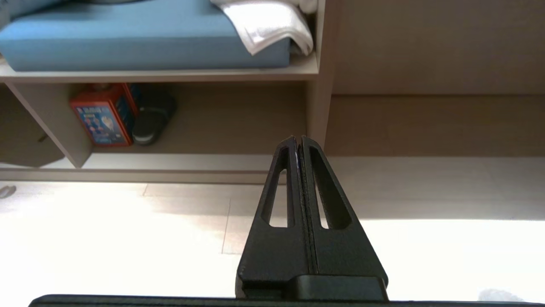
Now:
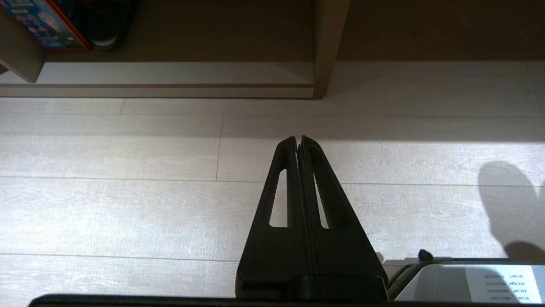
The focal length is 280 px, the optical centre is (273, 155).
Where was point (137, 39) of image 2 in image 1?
[168, 138]
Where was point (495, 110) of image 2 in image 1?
[462, 194]
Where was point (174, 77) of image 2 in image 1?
[195, 165]
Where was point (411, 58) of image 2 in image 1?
[386, 155]
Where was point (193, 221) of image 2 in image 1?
[197, 290]
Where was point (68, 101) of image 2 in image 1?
[101, 184]
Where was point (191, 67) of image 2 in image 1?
[209, 158]
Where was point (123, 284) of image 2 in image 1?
out of view
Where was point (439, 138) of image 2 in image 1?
[418, 217]
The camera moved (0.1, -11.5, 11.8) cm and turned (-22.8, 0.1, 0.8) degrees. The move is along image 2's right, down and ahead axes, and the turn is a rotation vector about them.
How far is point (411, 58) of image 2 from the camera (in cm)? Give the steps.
In image 1: (386, 155)
Lens distortion: small
Corrected for the turn = (386, 155) rotated by (22.8, -0.1, -0.8) degrees = (394, 36)
Disparity in y = 36 - 58 = -22 px
Pixels from centre = 36 - 155 = -119 px
Depth = (focal length * move down - pixels from centre * move ahead) / disparity = (280 * (-11.5) - (-119) * 11.8) / (-22) = (-3220 - (-1404.2)) / (-22) = -1815.8 / (-22) = 82.5 cm
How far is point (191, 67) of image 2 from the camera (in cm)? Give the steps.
In image 1: (209, 158)
Lens distortion: small
Corrected for the turn = (209, 158) rotated by (22.8, -0.1, -0.8) degrees = (203, 42)
Disparity in y = 42 - 67 = -25 px
Pixels from centre = 42 - 155 = -113 px
Depth = (focal length * move down - pixels from centre * move ahead) / disparity = (280 * (-11.5) - (-113) * 11.8) / (-25) = (-3220 - (-1333.4)) / (-25) = -1886.6 / (-25) = 75.5 cm
